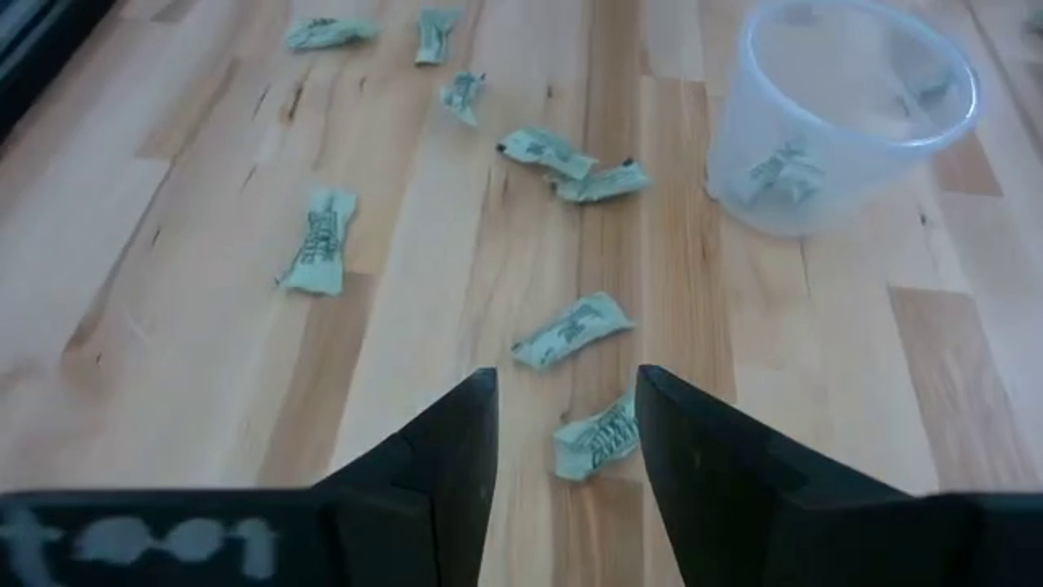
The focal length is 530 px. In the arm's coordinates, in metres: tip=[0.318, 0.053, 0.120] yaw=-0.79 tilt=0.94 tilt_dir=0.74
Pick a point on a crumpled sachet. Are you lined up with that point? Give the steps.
Crumpled sachet: pixel (595, 439)
Going straight down, the gripper lands at: (534, 516)
Error right in the picture ≈ 0.025 m
Error up in the picture ≈ 0.028 m
Picture right, in the arm's axes = (cos(yaw), sin(yaw)) = (cos(-0.79), sin(-0.79)) = (0.704, -0.710)
Picture up, in the arm's axes = (-sin(yaw), cos(yaw)) = (0.710, 0.704)
Move = error right × picture right + error up × picture up = 0.025 × (0.704, -0.710) + 0.028 × (0.710, 0.704) = (0.037, 0.002) m
Goal = tip + move = (0.318, 0.053) + (0.037, 0.002) = (0.355, 0.055) m
Length of the move = √(0.037² + 0.002²) = 0.037 m
Lined up (within 0.02 m)? 0.037 ≥ 0.02, so no
